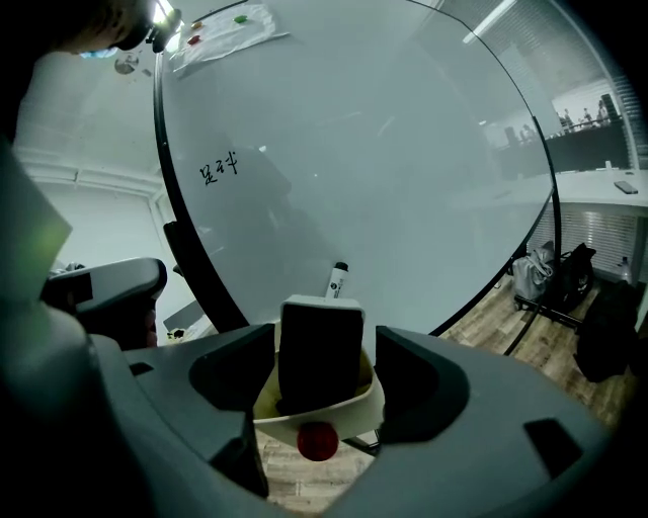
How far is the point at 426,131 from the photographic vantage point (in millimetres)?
153

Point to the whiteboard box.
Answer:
(349, 410)

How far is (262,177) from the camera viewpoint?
5.73 inches

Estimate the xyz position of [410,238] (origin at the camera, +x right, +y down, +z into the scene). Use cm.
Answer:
(10.5, -2.1, 17.3)

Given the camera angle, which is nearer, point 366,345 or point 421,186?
point 421,186

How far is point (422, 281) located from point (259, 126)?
0.910 ft

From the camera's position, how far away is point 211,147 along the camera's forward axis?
131mm

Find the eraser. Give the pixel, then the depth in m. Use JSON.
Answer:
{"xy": [321, 349], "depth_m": 0.088}

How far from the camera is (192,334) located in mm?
1157

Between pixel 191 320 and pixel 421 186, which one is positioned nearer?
pixel 421 186

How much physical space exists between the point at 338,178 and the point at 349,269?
101mm

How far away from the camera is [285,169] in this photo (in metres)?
0.147

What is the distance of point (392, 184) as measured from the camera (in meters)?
0.160

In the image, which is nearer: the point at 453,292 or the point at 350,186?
the point at 350,186

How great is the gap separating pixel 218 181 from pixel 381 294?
0.761 ft

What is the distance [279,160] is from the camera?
0.474 feet

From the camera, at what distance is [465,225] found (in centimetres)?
18.1

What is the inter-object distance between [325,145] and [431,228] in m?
0.165

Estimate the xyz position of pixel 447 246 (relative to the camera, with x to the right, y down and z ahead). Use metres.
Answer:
(0.171, -0.013, 0.181)
